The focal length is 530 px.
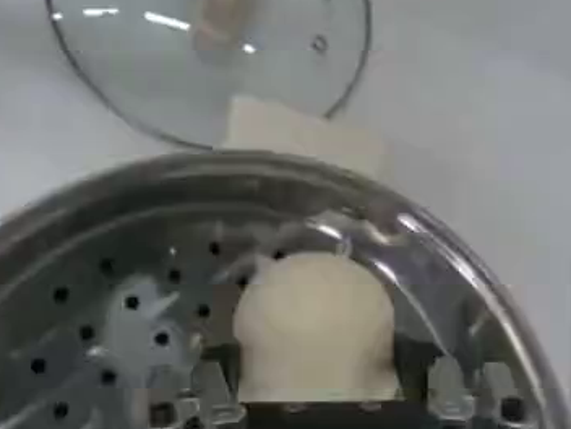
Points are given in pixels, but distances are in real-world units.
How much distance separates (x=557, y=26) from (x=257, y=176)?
50.6 cm

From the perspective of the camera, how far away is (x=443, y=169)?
49.9cm

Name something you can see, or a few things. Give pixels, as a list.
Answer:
- smooth round baozi (310, 320)

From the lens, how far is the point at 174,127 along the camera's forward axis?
437mm

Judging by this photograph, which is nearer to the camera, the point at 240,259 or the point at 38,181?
the point at 240,259

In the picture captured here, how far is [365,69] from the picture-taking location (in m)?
0.50

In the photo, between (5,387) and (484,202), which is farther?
(484,202)

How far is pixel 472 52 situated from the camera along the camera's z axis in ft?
1.76

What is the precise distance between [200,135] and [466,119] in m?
0.26

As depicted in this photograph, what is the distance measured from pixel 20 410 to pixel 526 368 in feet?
0.74

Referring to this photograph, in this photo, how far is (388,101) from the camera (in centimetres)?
49.8

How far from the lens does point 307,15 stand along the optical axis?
0.49m

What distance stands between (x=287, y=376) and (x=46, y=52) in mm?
361

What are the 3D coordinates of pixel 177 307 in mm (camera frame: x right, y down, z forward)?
(-54, 47, 264)

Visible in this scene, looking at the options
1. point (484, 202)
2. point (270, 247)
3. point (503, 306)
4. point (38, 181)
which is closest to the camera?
point (503, 306)

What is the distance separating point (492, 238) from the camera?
499 millimetres

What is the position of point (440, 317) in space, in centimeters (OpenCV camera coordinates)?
(7.8, 5.2, 26.3)

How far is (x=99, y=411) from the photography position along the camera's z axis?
0.796 ft
